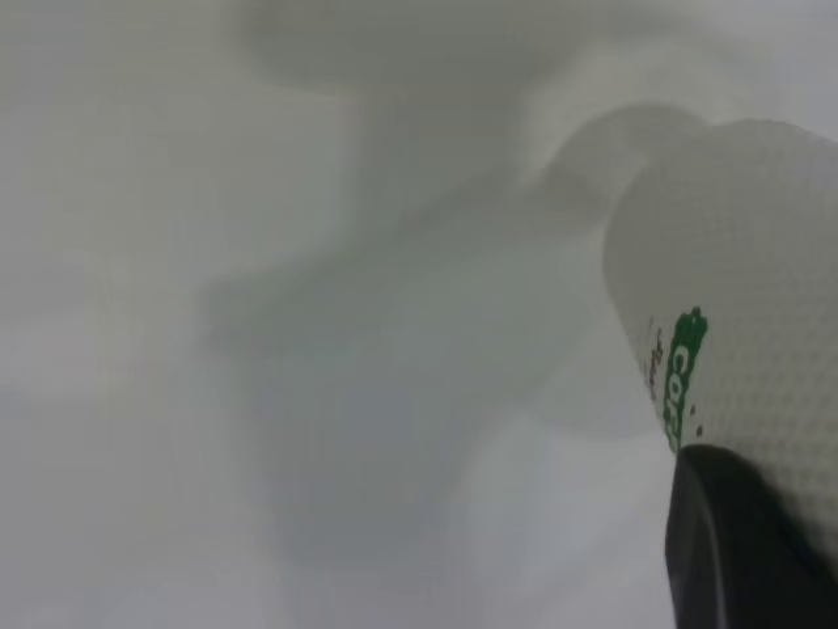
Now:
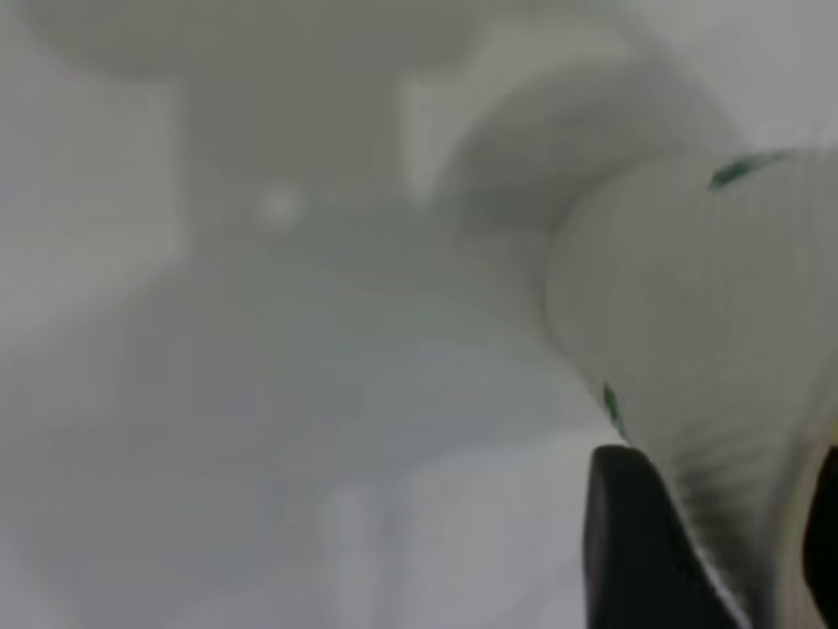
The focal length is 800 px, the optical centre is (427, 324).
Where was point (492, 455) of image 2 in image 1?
[512, 359]
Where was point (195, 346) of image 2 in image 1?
[263, 253]
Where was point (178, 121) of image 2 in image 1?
[249, 67]
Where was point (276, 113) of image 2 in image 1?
[326, 59]
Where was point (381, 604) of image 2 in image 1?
[417, 485]
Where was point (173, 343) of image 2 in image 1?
[246, 250]
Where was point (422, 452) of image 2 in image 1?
[450, 353]
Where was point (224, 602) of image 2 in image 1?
[287, 470]
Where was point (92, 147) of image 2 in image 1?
[184, 89]
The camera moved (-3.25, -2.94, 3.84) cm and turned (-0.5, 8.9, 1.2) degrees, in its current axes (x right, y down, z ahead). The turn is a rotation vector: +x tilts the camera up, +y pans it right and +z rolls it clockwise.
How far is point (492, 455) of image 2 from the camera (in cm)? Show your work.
In image 1: (512, 359)
Lens distortion: small
With the camera's turn undone = (512, 359) rotated by (0.5, -8.9, -1.2) degrees = (388, 351)
Disparity in x = 388 - 492 = -104 px
Pixels from centre = 388 - 427 = -39 px
Depth = (focal length · move right - pixels from centre · move ahead) / disparity = (800 · (-3.25) - (-39) · 3.84) / (-104) = (-2600 - (-149.76)) / (-104) = -2450.24 / (-104) = 23.6 cm
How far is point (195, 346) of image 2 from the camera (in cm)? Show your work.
In image 1: (263, 253)
Lens distortion: small
With the camera's turn undone = (263, 253) rotated by (0.5, -8.9, -1.2) degrees = (126, 247)
Disparity in y = 247 - 346 = -99 px
Pixels from centre = 247 - 324 = -77 px
Depth = (focal length · move down - pixels from centre · move ahead) / disparity = (800 · (-2.94) - (-77) · 3.84) / (-99) = (-2352 - (-295.68)) / (-99) = -2056.32 / (-99) = 20.8 cm
